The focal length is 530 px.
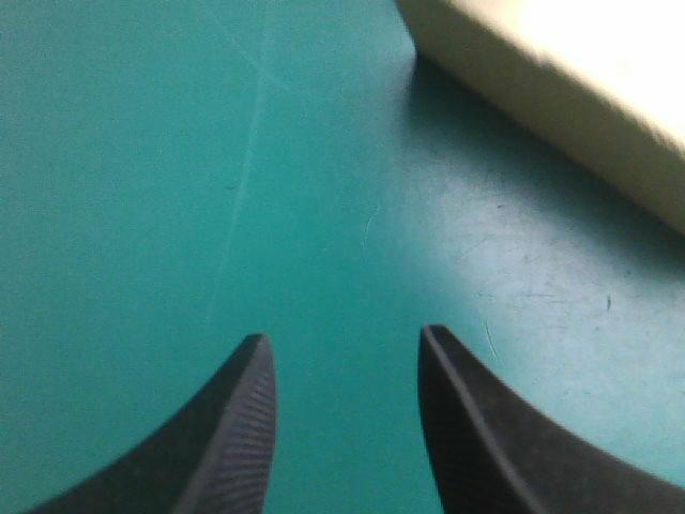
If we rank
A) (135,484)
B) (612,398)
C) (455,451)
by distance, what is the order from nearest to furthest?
1. (135,484)
2. (455,451)
3. (612,398)

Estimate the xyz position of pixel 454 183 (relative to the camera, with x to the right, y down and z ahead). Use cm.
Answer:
(5.6, -2.3, 25.7)

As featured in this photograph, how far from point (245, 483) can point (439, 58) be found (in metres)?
0.216

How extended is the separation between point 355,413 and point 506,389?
0.591ft

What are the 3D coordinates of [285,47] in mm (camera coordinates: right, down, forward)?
(-28, -96, 280)

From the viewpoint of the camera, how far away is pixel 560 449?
70 millimetres

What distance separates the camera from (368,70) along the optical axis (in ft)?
0.887

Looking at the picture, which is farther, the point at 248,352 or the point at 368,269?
the point at 368,269

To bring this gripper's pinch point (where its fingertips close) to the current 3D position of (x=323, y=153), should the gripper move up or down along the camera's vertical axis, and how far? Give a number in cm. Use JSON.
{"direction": "up", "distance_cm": 7.1}

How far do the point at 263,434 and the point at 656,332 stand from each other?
203mm

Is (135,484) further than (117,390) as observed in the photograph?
No

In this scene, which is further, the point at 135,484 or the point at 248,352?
the point at 248,352

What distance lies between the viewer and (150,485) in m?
0.066

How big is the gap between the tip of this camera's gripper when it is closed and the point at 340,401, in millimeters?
148

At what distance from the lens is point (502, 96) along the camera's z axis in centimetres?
24.0

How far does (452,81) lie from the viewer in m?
0.262

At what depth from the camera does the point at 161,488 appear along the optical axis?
6.5 cm

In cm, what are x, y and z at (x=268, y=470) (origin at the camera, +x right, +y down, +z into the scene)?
(-1.4, 4.9, 10.8)

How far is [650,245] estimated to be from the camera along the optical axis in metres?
0.239

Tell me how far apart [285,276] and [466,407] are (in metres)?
0.191

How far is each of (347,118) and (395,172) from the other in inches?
1.49

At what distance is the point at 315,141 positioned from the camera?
10.70 inches

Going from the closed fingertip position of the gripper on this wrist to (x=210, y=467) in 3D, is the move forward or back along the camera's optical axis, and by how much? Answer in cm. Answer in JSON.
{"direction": "back", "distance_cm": 5.0}

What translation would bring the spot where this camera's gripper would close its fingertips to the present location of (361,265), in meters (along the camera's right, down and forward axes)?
(0.010, -0.014, 0.142)

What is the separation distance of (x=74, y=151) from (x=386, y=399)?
21.5 centimetres

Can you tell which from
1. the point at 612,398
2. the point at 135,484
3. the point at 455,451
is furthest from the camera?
the point at 612,398

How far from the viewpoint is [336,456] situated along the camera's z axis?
257mm
